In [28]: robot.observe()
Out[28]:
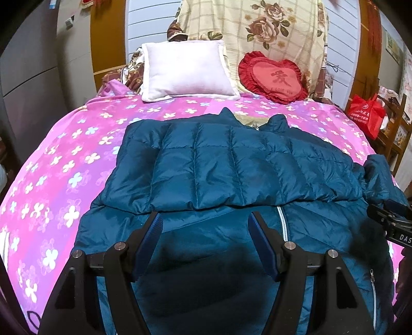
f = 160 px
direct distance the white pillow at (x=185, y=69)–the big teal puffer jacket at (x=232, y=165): 56.3 cm.
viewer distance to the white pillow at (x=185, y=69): 57.3 cm.
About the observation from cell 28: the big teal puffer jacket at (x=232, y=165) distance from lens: 23.3 cm.
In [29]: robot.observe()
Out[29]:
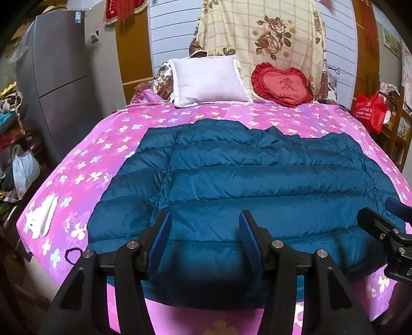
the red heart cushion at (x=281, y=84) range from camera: 86.0 cm.
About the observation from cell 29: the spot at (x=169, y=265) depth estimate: 13.2 cm.
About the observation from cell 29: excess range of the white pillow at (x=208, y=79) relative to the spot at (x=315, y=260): 69.2 cm.
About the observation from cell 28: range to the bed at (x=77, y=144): 34.2 cm.
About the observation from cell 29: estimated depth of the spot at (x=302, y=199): 16.7 cm.
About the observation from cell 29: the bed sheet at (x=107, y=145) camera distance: 49.3 cm.
